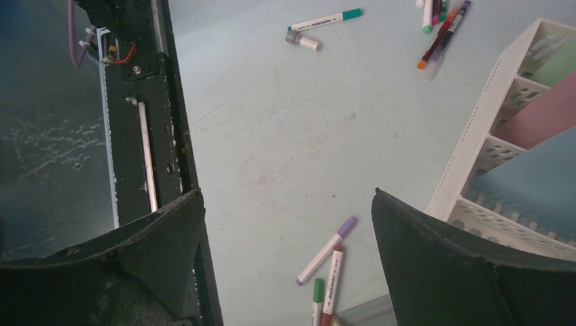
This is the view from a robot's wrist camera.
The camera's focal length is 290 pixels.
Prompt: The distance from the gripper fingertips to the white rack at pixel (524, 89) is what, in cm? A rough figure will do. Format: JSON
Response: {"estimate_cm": 37}

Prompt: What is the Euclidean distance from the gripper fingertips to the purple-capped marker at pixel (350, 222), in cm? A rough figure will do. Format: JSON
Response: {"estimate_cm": 30}

